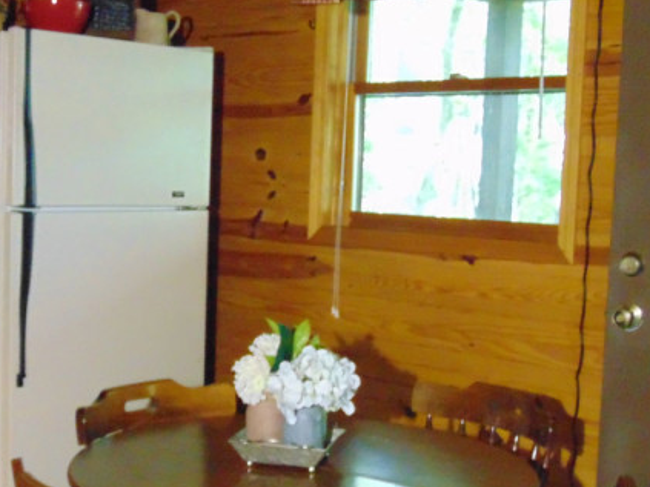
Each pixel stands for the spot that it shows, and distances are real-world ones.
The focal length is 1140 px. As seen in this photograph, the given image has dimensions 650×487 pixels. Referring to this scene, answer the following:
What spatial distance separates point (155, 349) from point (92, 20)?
41.8 inches

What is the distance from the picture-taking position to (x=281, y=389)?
2.07 m

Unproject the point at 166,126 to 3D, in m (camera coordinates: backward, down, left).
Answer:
(-3.47, -0.36, 0.48)

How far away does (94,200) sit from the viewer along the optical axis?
3.30 metres

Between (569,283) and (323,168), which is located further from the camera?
(323,168)

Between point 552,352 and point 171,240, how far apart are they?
1.21m

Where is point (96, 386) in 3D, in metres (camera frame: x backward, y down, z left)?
(-3.35, 0.42, 0.68)

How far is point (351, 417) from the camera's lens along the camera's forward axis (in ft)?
10.9

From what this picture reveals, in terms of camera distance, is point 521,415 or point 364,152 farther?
point 364,152

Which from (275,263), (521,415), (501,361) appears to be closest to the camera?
(521,415)

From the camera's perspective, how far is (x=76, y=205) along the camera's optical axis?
3255 millimetres

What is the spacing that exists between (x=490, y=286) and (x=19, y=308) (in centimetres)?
131

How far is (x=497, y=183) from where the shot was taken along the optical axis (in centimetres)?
326

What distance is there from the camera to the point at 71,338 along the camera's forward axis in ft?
10.8

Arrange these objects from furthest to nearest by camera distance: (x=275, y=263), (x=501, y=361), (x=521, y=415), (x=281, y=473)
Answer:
(x=275, y=263), (x=501, y=361), (x=521, y=415), (x=281, y=473)

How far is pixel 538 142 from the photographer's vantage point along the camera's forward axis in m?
3.15

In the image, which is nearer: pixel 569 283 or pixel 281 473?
pixel 281 473

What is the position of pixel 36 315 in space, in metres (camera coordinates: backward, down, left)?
(-3.18, 0.20, 0.81)

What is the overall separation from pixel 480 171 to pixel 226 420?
1183 mm

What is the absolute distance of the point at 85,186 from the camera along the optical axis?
3.28m

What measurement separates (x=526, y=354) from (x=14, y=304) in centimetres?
141

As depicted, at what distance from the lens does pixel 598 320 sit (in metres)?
2.97

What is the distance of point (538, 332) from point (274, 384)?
3.98ft
